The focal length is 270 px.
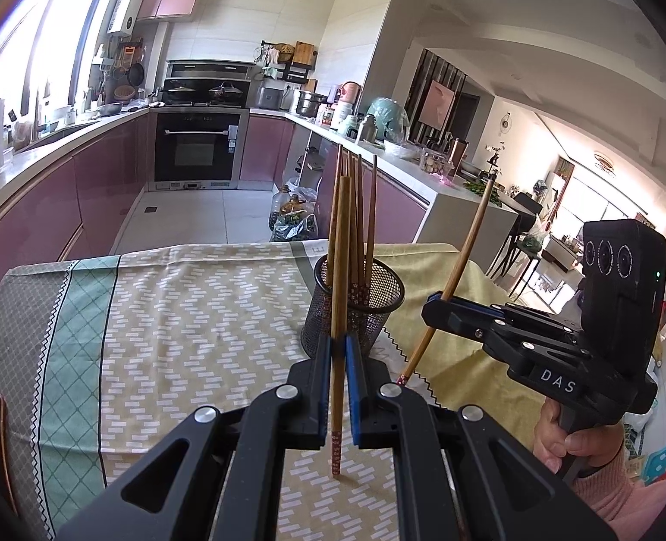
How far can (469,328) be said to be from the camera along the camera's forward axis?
0.445 feet

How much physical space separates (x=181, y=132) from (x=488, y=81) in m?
4.447

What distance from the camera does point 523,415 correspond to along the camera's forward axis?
0.820 feet

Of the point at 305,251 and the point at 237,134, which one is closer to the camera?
the point at 305,251

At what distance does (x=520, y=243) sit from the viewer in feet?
6.562

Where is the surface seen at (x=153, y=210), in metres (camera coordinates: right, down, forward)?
(-1.408, -0.475, 1.704)

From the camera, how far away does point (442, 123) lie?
10.686ft

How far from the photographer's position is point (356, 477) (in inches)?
6.91

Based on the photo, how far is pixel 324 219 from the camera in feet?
4.774

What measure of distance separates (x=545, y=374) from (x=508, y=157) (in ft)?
18.799

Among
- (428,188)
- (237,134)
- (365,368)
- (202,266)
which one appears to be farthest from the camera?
(237,134)

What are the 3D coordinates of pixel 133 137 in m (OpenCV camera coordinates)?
(-1.492, -0.990, 1.370)

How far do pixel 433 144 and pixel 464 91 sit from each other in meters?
1.393

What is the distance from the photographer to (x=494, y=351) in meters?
0.121

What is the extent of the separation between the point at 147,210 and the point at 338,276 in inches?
86.20

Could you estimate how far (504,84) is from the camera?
9.005 feet

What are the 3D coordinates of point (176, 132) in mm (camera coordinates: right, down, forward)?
(-1304, -1145, 1705)

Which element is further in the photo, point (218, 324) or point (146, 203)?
point (146, 203)

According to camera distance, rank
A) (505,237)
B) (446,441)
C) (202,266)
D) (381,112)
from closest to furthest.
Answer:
(446,441), (202,266), (505,237), (381,112)

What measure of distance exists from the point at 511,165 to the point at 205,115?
538.0 centimetres

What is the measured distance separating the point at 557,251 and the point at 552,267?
29.1 cm

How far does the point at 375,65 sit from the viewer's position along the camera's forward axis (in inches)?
56.27

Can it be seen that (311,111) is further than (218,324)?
Yes
